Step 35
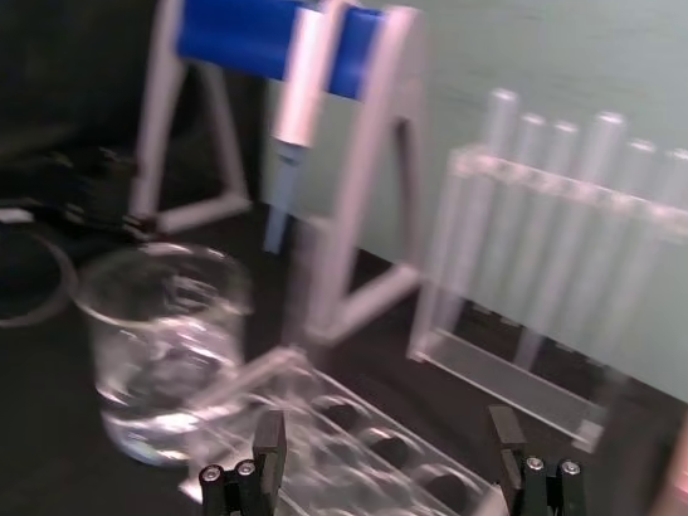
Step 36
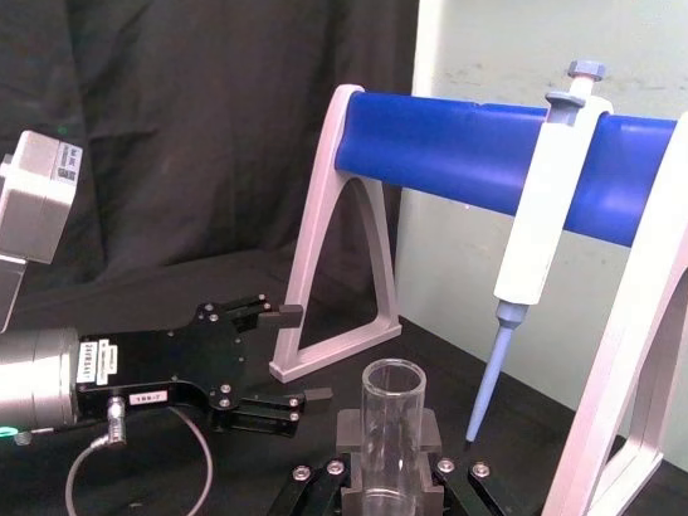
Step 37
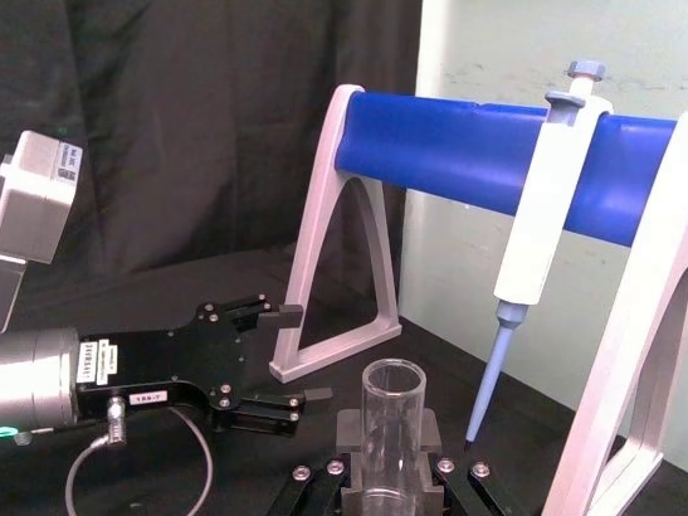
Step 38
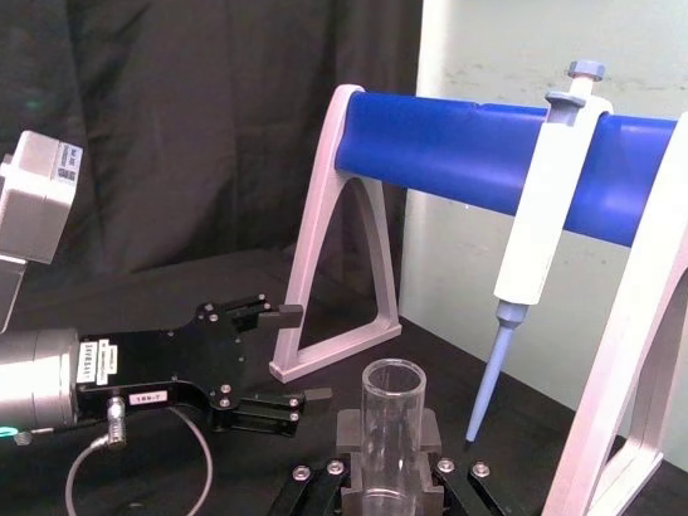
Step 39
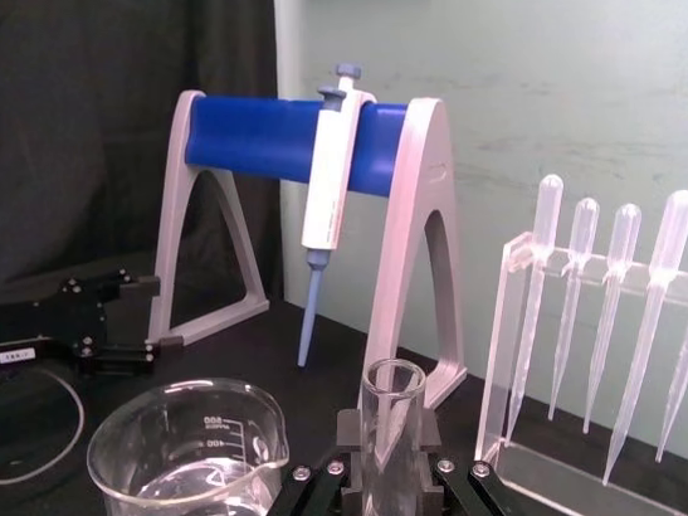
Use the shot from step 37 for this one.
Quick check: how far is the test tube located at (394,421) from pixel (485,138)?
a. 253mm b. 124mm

a. 253mm

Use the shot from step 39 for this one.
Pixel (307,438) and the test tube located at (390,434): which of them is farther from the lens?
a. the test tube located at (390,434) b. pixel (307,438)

b. pixel (307,438)

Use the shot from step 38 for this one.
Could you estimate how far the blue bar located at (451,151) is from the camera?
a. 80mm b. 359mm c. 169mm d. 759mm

b. 359mm

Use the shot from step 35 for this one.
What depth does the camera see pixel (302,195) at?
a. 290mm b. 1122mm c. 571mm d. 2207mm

b. 1122mm

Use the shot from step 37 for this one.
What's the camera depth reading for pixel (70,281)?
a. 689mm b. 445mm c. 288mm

a. 689mm

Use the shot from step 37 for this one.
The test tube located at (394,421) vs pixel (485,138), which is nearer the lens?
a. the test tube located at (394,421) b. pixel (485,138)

a. the test tube located at (394,421)

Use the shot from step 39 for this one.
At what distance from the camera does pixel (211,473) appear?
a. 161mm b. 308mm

b. 308mm

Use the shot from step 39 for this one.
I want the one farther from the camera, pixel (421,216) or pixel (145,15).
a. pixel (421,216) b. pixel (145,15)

b. pixel (145,15)

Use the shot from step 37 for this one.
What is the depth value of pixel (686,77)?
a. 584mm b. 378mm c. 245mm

a. 584mm

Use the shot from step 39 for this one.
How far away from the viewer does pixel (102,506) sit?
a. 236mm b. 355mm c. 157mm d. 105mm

b. 355mm

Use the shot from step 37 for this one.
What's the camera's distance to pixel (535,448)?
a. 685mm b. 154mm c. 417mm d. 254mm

c. 417mm

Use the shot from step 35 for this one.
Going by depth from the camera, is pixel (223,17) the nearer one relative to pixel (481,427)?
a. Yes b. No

b. No

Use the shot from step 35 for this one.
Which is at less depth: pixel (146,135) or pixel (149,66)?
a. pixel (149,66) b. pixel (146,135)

b. pixel (146,135)

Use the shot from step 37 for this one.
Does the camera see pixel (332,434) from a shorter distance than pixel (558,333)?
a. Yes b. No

a. Yes

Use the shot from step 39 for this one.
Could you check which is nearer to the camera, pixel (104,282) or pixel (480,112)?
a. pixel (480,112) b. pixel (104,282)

b. pixel (104,282)

